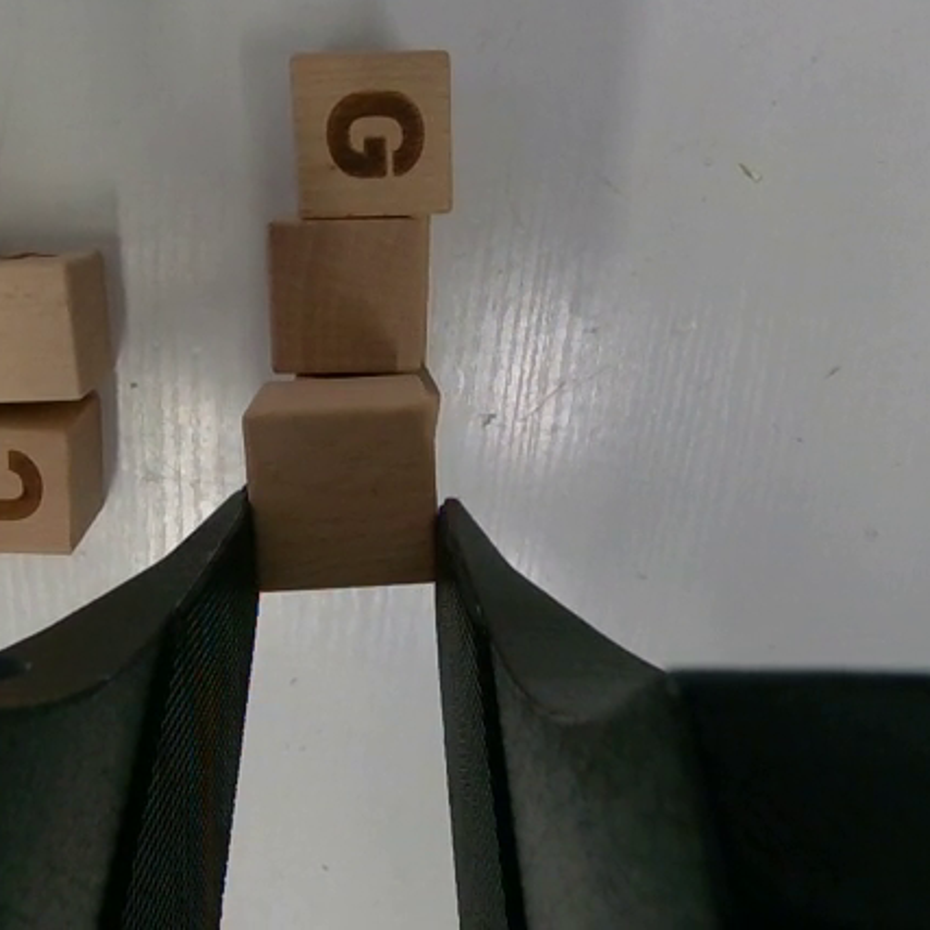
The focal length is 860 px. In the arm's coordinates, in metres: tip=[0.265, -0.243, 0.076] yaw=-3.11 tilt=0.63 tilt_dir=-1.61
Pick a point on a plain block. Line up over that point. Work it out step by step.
Plain block: pixel (338, 449)
Where the gripper would land: (348, 514)
Error right in the image ≈ -0.002 m
Error up in the image ≈ 0.013 m
Image right, in the arm's axes = (cos(yaw), sin(yaw)) = (cos(-3.11), sin(-3.11)) = (-1.000, -0.032)
Image up, in the arm's axes = (-sin(yaw), cos(yaw)) = (0.032, -1.000)
Move = error right · image right + error up · image up = -0.002 · (-1.000, -0.032) + 0.013 · (0.032, -1.000) = (0.002, -0.013) m
New position = tip + move = (0.265, -0.243) + (0.002, -0.013) = (0.267, -0.256) m
Distance to move = √(0.002² + (-0.013)²) = 0.013 m
Lined up already (within 0.02 m)? 0.013 < 0.02, so yes
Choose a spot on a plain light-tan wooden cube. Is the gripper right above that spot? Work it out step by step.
Plain light-tan wooden cube: pixel (20, 325)
Where the gripper would land: (348, 514)
Error right in the image ≈ -0.069 m
Error up in the image ≈ 0.027 m
Image right, in the arm's axes = (cos(yaw), sin(yaw)) = (cos(-3.11), sin(-3.11)) = (-1.000, -0.032)
Image up, in the arm's axes = (-sin(yaw), cos(yaw)) = (0.032, -1.000)
Move = error right · image right + error up · image up = -0.069 · (-1.000, -0.032) + 0.027 · (0.032, -1.000) = (0.070, -0.025) m
New position = tip + move = (0.265, -0.243) + (0.070, -0.025) = (0.335, -0.268) m
Distance to move = √(0.070² + (-0.025)²) = 0.074 m
Lined up (within 0.02 m)? 0.074 ≥ 0.02, so no
